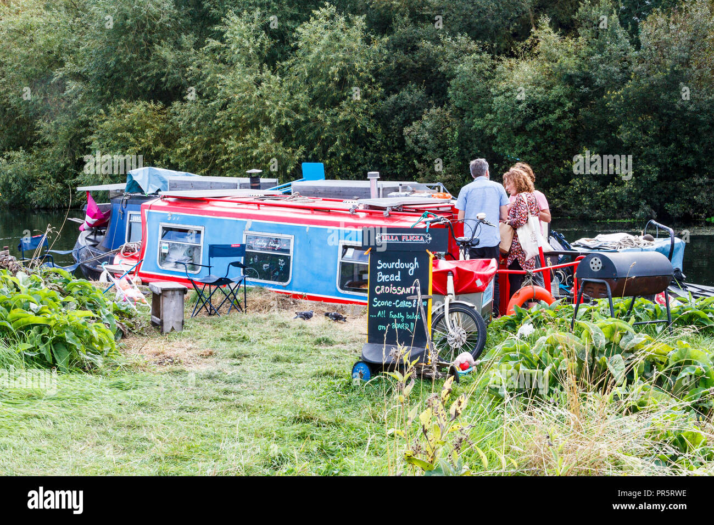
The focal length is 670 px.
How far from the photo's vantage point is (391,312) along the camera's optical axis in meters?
5.71

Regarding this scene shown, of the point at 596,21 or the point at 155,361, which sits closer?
the point at 155,361

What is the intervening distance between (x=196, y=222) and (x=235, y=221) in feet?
2.89

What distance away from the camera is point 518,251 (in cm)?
752

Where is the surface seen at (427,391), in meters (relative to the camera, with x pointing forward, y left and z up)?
(5.20, -0.54, -1.00)

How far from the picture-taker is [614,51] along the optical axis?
24.8 metres

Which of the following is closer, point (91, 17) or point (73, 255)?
point (73, 255)

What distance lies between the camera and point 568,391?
387 centimetres

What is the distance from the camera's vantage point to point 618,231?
75.4 feet

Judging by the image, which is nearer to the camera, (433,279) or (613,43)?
(433,279)

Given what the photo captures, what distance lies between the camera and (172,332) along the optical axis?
7727mm

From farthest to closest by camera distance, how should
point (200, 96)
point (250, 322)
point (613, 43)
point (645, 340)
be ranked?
point (200, 96) → point (613, 43) → point (250, 322) → point (645, 340)

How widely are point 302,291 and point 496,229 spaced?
142 inches

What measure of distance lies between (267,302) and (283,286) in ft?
1.76

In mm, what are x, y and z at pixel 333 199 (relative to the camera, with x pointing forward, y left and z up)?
(12500, 435, 1181)

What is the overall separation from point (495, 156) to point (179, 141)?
1389cm

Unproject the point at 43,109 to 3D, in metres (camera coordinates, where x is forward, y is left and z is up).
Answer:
(33.34, 15.57, 7.63)

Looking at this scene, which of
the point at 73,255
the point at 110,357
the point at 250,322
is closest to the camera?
the point at 110,357

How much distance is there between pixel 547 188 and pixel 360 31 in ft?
33.3

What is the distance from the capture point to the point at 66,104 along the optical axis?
109 feet

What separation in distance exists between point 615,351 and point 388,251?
202 centimetres

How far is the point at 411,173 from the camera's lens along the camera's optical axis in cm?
2983

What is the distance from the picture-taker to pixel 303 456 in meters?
3.97
